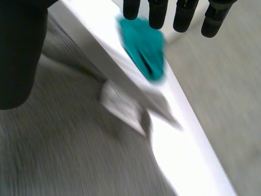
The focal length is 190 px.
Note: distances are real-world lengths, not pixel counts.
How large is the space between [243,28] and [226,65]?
16.3 centimetres

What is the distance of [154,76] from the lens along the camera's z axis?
50.4 cm

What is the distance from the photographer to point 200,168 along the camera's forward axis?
44.0 centimetres

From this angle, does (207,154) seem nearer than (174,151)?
No

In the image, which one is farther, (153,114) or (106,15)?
(106,15)

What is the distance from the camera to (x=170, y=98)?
1.847ft

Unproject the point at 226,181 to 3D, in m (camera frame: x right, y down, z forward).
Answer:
(0.291, 0.252, 0.577)

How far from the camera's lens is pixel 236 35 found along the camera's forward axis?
73.6 cm

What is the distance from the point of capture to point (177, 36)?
2.921 feet

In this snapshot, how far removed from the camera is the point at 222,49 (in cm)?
75.5

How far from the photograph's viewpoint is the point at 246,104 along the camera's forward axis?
0.640m

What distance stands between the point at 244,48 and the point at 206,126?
326 millimetres

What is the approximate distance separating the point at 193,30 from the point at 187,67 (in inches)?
7.55

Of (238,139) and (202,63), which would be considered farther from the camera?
(202,63)

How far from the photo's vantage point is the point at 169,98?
0.544 metres

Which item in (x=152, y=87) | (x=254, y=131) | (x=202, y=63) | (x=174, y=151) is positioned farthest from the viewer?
(x=202, y=63)

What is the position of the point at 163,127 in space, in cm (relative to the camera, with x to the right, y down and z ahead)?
(6.9, 6.1, 39.5)

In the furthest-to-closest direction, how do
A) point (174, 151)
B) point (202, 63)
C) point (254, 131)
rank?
point (202, 63)
point (254, 131)
point (174, 151)

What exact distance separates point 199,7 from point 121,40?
50.7cm

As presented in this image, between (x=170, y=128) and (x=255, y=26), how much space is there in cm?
57.6

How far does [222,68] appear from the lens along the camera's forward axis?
731 mm

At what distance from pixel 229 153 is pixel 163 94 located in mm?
322

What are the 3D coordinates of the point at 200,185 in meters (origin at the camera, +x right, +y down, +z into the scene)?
(0.145, 0.179, 0.392)
